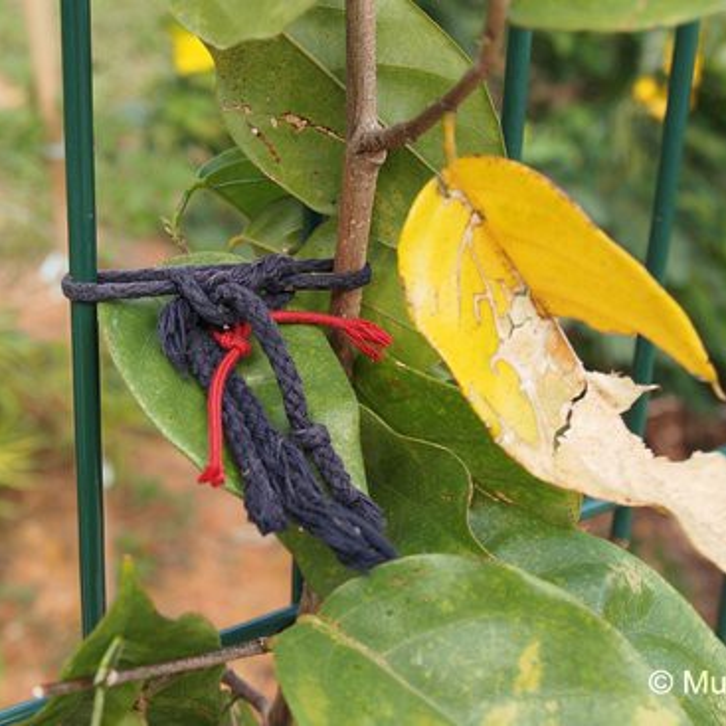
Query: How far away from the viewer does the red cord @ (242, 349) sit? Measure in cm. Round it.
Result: The camera is separated from the red cord @ (242, 349) by 36 centimeters.
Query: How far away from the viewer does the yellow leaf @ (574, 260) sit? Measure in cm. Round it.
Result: The camera is separated from the yellow leaf @ (574, 260) by 34 centimeters.
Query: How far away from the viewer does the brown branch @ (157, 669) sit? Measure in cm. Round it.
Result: The camera is separated from the brown branch @ (157, 669) by 35 centimeters.
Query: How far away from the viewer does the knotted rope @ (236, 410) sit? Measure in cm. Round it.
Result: The camera is separated from the knotted rope @ (236, 410) by 35 centimeters.
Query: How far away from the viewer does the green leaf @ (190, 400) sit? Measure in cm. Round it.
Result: The camera is separated from the green leaf @ (190, 400) by 35 centimeters.
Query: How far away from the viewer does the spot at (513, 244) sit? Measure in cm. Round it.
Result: The camera is separated from the spot at (513, 244) by 35 centimeters.
